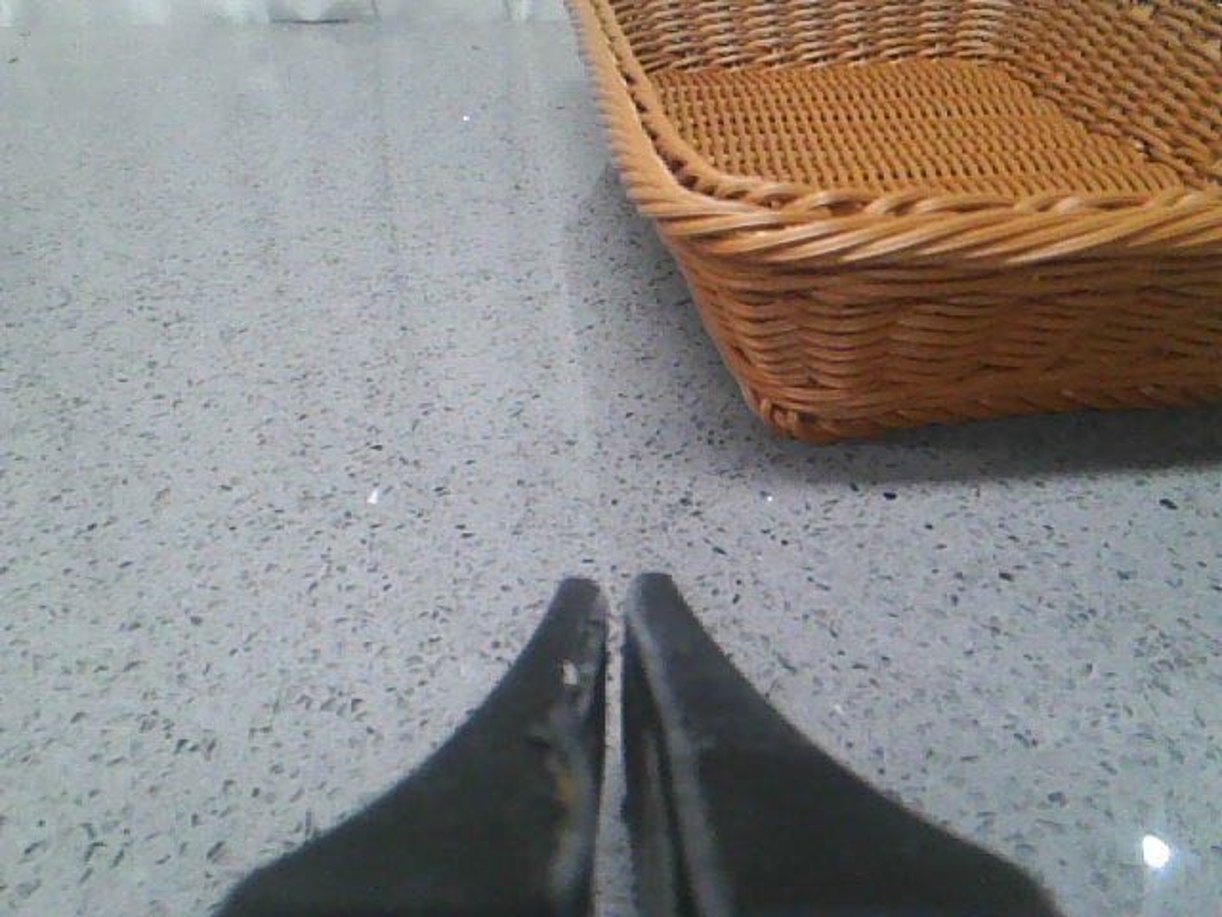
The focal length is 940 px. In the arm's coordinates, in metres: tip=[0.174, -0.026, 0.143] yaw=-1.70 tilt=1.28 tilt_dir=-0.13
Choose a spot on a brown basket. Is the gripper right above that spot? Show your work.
Brown basket: pixel (936, 211)
Spot straight below the gripper: (599, 860)
Error right in the image ≈ 0.058 m
Error up in the image ≈ 0.084 m
Image right, in the arm's axes = (cos(yaw), sin(yaw)) = (cos(-1.70), sin(-1.70)) = (-0.129, -0.992)
Image up, in the arm's axes = (-sin(yaw), cos(yaw)) = (0.992, -0.129)
Move = error right × image right + error up × image up = 0.058 × (-0.129, -0.992) + 0.084 × (0.992, -0.129) = (0.076, -0.068) m
New position = tip + move = (0.174, -0.026) + (0.076, -0.068) = (0.250, -0.094) m
Distance to move = √(0.076² + (-0.068)²) = 0.102 m
Lined up (within 0.02 m)? 0.102 ≥ 0.02, so no
